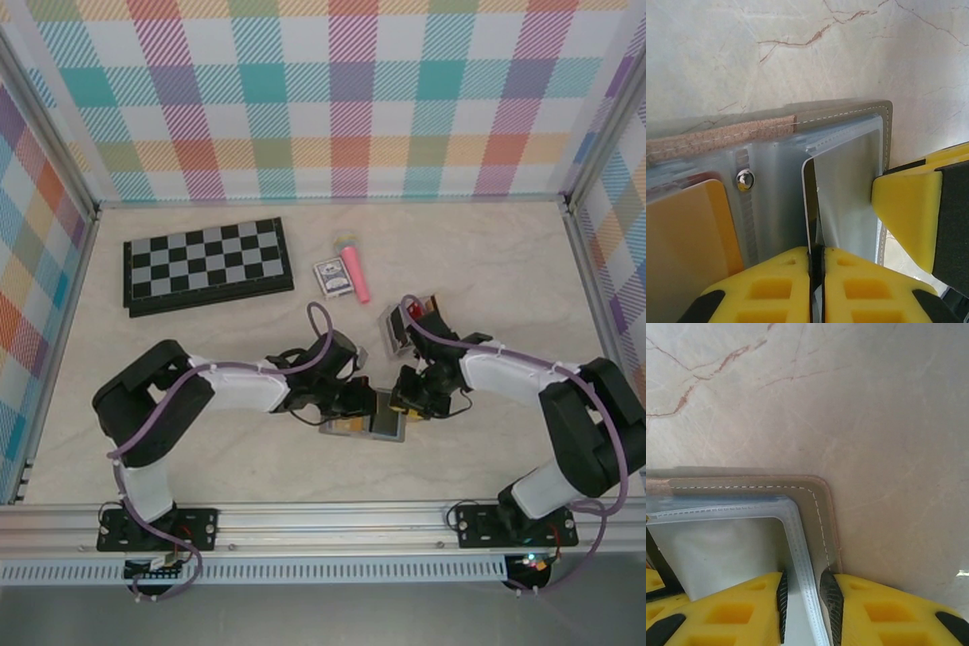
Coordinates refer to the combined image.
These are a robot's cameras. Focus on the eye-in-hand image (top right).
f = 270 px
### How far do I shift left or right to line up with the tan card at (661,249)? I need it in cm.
left 4 centimetres

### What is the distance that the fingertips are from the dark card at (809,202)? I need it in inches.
roughly 1 inch

